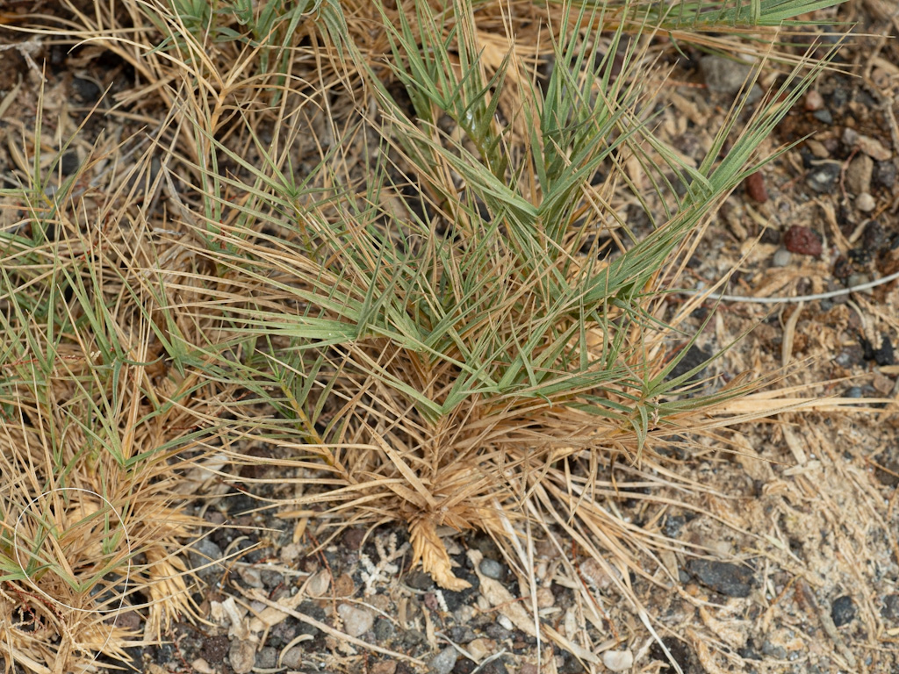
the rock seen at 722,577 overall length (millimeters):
21
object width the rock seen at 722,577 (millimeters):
10
